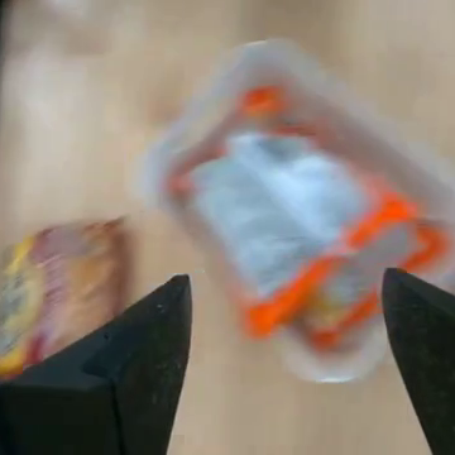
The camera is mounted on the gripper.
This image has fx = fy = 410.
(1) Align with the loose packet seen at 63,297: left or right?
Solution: Looks like left.
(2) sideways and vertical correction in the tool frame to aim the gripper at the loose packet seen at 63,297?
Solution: You'd move 0.163 metres left and 0.118 metres down.
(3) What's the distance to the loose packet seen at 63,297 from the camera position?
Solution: Approximately 0.343 metres.
